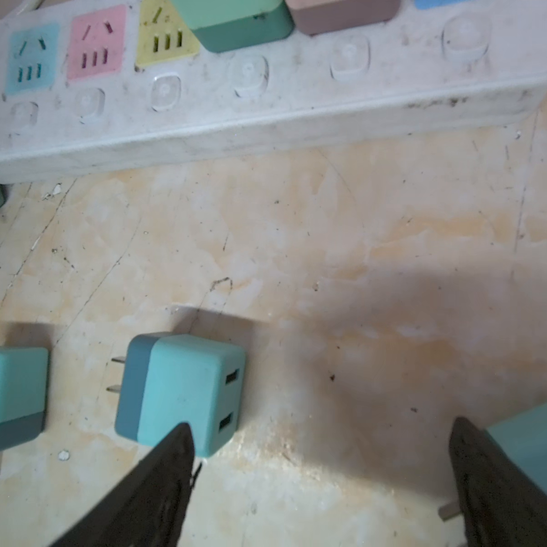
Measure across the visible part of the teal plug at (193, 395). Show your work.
Actual size ≈ 5.1 cm
Endpoints: (121, 384), (240, 402)
Size in the image = √((240 − 121)² + (402 − 384)²) = 120 px
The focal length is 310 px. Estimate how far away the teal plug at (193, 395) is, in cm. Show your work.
Depth = focal length × actual size / size in the image = 310 × 5.1 / 120 = 13.2 cm
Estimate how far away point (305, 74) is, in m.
0.124
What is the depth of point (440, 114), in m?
0.122
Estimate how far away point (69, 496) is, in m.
0.162
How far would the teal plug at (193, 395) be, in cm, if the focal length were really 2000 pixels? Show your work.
Depth = focal length × actual size / size in the image = 2000 × 5.1 / 120 = 85.0 cm
